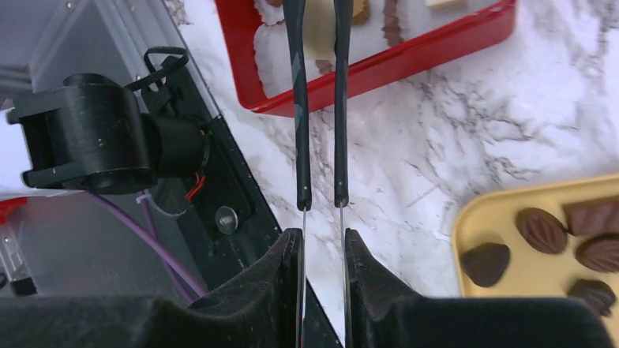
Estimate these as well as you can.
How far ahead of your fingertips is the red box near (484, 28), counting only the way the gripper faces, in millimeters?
Roughly 123 millimeters ahead of the tips.
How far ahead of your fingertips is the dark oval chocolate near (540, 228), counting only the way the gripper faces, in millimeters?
Roughly 44 millimeters ahead of the tips.
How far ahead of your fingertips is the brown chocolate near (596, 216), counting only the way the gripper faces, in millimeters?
Roughly 41 millimeters ahead of the tips.
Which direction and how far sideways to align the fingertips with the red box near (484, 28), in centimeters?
From here, 9.3 centimeters right.
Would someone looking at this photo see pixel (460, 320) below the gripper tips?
Yes.
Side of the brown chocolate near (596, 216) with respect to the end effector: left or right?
Right, as far as I can tell.
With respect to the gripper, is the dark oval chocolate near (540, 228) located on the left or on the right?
From what I can see, right.
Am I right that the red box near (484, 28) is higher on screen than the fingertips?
Yes.
